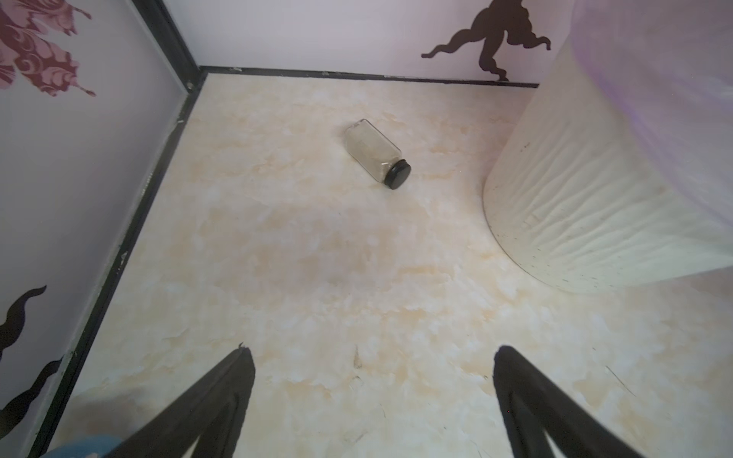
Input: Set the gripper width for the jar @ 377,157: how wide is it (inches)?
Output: ~2.0 in.
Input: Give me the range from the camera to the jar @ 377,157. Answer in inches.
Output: ~14.2 in.
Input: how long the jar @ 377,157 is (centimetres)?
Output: ~11.4 cm.
